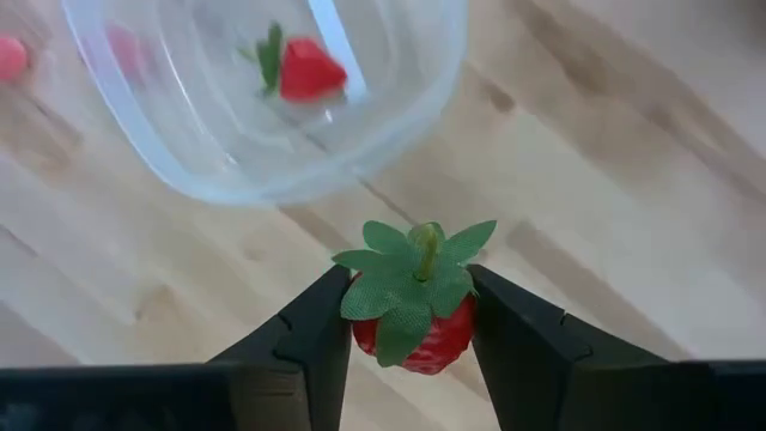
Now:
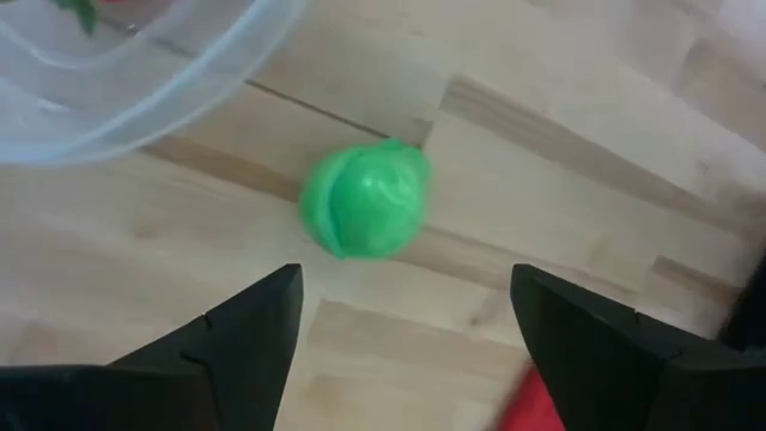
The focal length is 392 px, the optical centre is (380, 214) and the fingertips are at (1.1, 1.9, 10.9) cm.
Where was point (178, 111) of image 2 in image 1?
[314, 189]
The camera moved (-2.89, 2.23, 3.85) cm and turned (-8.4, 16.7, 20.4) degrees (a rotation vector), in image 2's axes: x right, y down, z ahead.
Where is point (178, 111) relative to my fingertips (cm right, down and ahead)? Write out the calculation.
Same point in image 1: (314, 189)
Lens distortion: small
Without the rotation = (314, 189) rotated by (8.4, -16.7, -20.4) degrees = (170, 175)
Disparity in y = 175 - 111 = 64 px
Pixels from centre = 175 - 214 = -39 px
Depth = (focal length · move down - pixels from centre · move ahead) / disparity = (392 · 2.23 - (-39) · 3.85) / 64 = (874.16 - (-150.15)) / 64 = 1024.31 / 64 = 16.0 cm
Right of the camera = (x - centre x) · depth / focal length = (178 - 380) · 16.0 / 392 = -8.2 cm
Down from the camera = (y - centre y) · depth / focal length = (111 - 214) · 16.0 / 392 = -4.2 cm
Offset = (right, down, depth) - fingertips = (-8.2, -4.2, 16.0) - (1.1, 1.9, 10.9) = (-9.3, -6.1, 5.1) cm
Is that point where the fingertips would close? no
